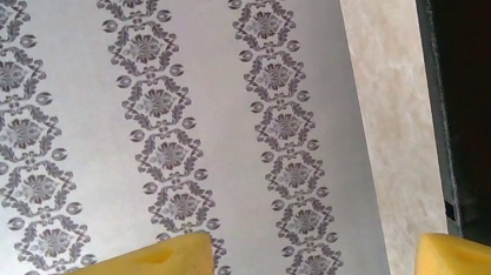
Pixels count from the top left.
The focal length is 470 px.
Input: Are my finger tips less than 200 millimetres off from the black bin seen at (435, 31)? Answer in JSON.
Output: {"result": true}
